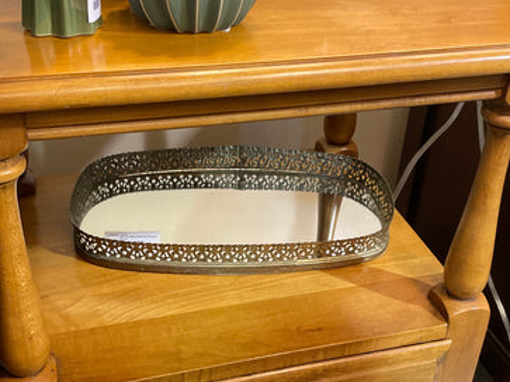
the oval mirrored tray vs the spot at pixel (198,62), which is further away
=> the oval mirrored tray
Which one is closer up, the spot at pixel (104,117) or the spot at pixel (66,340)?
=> the spot at pixel (104,117)
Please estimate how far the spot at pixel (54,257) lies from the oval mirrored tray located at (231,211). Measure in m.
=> 0.198 meters
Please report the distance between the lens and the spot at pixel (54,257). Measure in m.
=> 1.030 meters
